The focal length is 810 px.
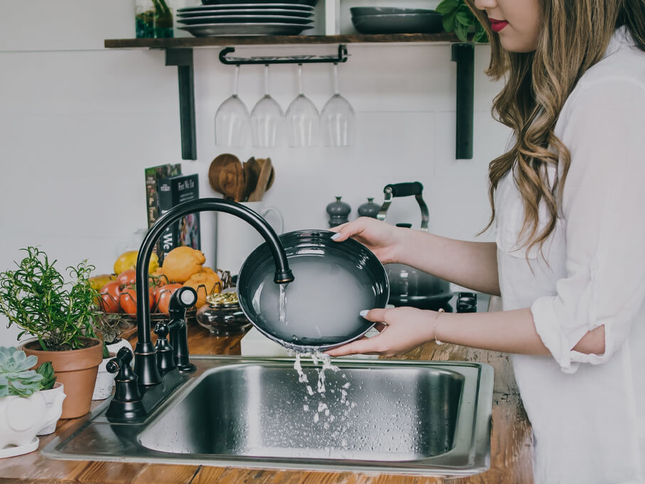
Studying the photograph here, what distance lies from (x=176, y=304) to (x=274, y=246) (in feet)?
1.08

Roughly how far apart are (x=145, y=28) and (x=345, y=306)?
1.20m

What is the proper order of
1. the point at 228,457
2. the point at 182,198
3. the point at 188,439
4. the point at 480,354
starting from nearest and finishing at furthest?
the point at 228,457 → the point at 188,439 → the point at 480,354 → the point at 182,198

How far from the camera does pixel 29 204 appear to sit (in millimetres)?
2490

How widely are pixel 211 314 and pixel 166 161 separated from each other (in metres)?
0.80

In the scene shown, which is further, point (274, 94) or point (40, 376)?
point (274, 94)

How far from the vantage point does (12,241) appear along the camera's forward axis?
2.52 metres

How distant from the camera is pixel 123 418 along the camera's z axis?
1206mm

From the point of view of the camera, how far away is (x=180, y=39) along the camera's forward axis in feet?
6.94

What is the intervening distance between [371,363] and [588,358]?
0.54 m

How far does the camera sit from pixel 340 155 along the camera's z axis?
2.33 m

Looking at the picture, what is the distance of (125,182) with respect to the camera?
7.99ft

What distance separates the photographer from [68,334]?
1211 mm

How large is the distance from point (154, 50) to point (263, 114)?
0.44 metres

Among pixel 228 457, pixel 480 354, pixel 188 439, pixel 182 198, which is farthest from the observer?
pixel 182 198

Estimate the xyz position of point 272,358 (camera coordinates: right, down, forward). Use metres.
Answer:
(-0.09, 0.22, 1.53)

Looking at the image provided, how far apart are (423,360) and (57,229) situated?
56.1 inches

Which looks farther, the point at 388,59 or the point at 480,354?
the point at 388,59

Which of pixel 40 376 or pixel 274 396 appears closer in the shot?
pixel 40 376

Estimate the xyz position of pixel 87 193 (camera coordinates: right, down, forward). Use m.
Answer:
(-0.72, -0.15, 2.46)

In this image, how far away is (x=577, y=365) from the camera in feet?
3.56

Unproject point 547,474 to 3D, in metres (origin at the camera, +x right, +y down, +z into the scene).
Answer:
(0.31, 0.32, 1.10)

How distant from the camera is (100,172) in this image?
2.44 m
